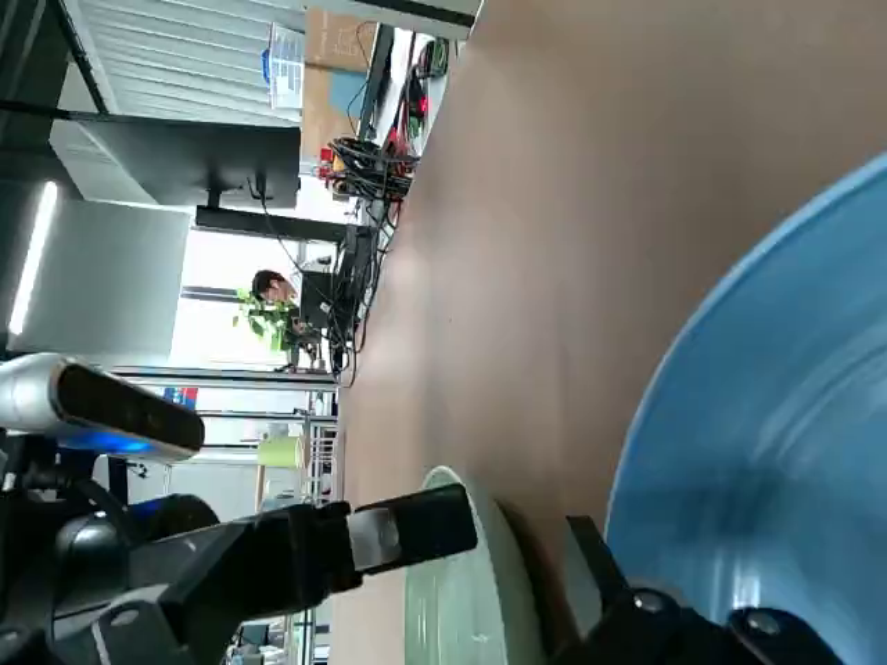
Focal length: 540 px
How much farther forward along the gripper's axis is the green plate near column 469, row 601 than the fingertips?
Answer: 152mm.
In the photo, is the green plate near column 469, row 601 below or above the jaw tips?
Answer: Below.
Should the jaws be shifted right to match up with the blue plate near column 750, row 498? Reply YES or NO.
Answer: YES.
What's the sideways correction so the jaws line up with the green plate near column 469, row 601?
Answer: 22mm to the right.
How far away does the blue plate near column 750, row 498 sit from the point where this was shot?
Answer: 129mm.
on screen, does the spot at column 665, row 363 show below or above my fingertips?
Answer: Above.
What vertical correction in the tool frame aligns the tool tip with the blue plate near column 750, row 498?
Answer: 18mm up.
